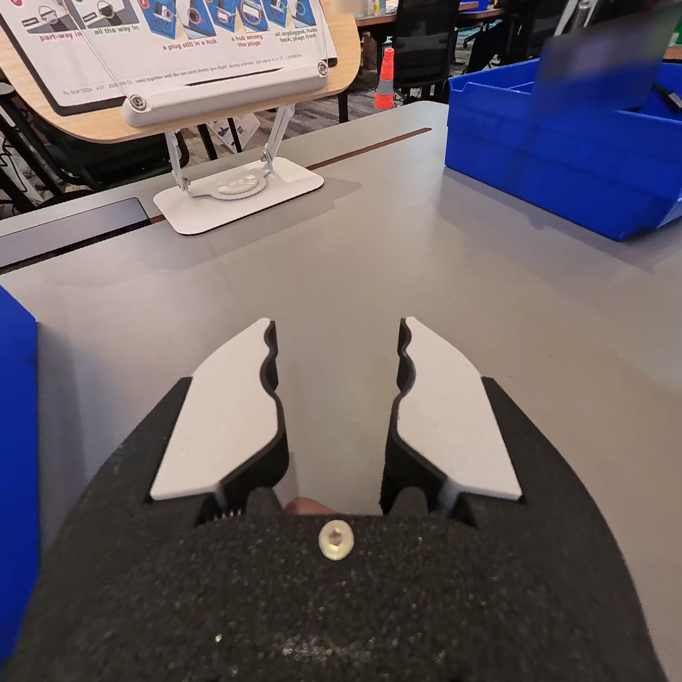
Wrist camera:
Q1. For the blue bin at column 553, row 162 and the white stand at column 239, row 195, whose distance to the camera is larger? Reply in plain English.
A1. Of the blue bin at column 553, row 162 and the white stand at column 239, row 195, the one farther from the camera is the white stand.

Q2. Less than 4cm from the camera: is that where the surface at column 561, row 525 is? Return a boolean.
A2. false

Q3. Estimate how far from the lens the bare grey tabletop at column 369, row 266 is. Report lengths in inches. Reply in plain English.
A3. The bare grey tabletop at column 369, row 266 is at a depth of 12in.

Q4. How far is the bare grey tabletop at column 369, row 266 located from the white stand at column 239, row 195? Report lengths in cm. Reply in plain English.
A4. The Euclidean distance from the bare grey tabletop at column 369, row 266 to the white stand at column 239, row 195 measures 24cm.

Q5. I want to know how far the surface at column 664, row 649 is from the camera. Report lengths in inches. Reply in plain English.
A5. Relative to the camera, the surface at column 664, row 649 sits at a depth of 5in.

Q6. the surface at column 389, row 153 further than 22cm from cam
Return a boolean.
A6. true

